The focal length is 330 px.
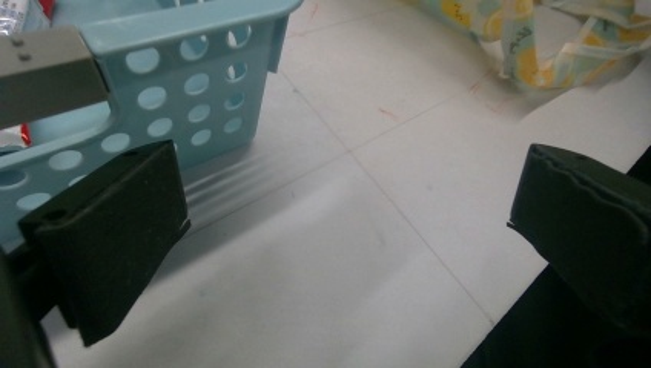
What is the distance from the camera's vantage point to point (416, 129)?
0.204 metres

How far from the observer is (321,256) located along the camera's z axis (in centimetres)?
14.9

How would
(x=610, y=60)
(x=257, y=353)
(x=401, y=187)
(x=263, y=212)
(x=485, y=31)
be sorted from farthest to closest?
(x=610, y=60) > (x=485, y=31) > (x=401, y=187) > (x=263, y=212) > (x=257, y=353)

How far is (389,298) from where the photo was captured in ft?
0.480

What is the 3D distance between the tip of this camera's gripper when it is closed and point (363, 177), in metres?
0.071

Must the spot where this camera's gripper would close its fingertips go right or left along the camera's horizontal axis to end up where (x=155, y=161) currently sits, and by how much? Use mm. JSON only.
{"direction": "left", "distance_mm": 43}

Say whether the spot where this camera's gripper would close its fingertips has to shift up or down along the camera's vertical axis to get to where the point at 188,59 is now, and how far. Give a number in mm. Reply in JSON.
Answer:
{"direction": "up", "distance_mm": 34}

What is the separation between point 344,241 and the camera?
0.155 meters

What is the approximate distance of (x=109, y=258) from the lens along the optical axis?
6.1 centimetres

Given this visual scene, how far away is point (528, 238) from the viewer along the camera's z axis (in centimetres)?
8.3

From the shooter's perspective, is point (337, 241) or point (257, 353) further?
point (337, 241)

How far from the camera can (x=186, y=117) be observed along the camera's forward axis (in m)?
0.124

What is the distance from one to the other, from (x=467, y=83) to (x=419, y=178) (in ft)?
0.340

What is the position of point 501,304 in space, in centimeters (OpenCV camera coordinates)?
(8.3, 5.7, 15.7)

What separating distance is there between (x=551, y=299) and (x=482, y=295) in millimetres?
37

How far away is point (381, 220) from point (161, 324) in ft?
0.341

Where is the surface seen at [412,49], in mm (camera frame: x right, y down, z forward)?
(64, -100, 247)

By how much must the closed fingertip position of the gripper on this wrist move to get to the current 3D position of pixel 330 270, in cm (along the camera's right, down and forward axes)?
(-0.2, 4.3, 3.9)

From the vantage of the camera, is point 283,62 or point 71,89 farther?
point 283,62

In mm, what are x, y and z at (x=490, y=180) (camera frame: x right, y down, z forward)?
(98, -2, 197)

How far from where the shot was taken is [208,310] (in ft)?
0.420

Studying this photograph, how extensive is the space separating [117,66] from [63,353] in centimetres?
9.3

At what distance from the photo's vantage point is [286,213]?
0.511 feet

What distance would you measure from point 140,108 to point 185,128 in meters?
0.024

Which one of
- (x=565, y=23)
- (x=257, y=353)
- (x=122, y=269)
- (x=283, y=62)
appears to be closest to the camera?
(x=122, y=269)

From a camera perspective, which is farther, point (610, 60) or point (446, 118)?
point (610, 60)

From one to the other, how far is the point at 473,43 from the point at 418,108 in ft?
0.350
